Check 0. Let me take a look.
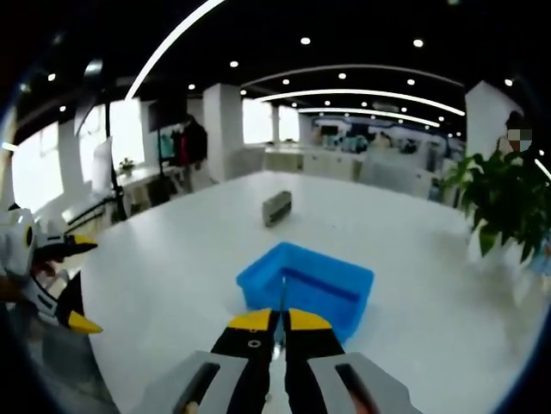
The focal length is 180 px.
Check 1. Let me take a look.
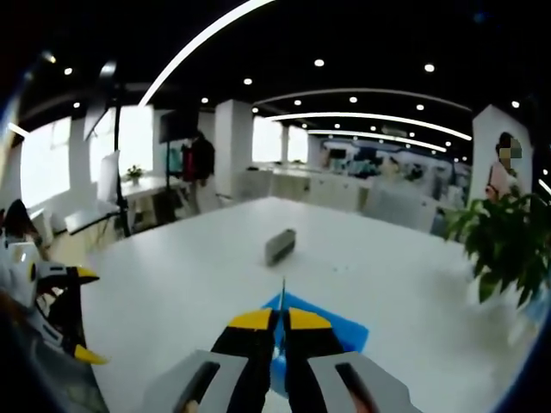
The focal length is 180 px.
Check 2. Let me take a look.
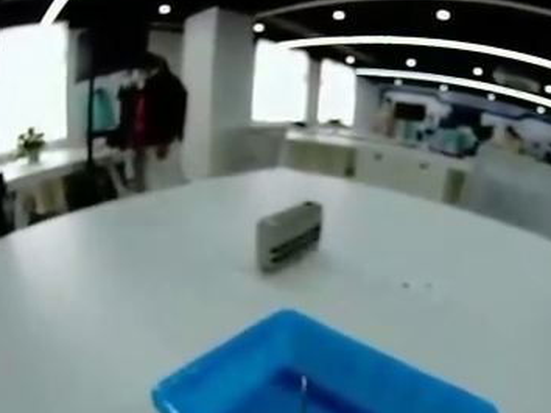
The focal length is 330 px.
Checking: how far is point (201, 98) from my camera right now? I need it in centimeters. About 404 centimeters
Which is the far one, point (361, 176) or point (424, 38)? Point (424, 38)
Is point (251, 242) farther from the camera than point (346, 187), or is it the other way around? Point (346, 187)
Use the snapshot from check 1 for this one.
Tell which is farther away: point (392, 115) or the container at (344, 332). Point (392, 115)
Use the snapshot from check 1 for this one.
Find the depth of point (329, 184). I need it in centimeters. About 264 centimeters
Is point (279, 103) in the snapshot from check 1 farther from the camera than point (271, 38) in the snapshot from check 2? No
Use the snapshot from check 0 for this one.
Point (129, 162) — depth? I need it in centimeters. About 218 centimeters
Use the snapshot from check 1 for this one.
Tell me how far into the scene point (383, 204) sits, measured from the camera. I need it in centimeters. About 139 centimeters
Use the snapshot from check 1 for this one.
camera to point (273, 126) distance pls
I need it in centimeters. About 527 centimeters
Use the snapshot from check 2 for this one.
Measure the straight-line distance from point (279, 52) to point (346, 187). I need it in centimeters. About 503 centimeters
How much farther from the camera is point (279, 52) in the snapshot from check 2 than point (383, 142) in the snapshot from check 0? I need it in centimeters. 94 centimeters
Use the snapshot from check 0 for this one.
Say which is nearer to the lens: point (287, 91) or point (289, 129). Point (287, 91)
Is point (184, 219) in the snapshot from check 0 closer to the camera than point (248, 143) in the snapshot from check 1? Yes
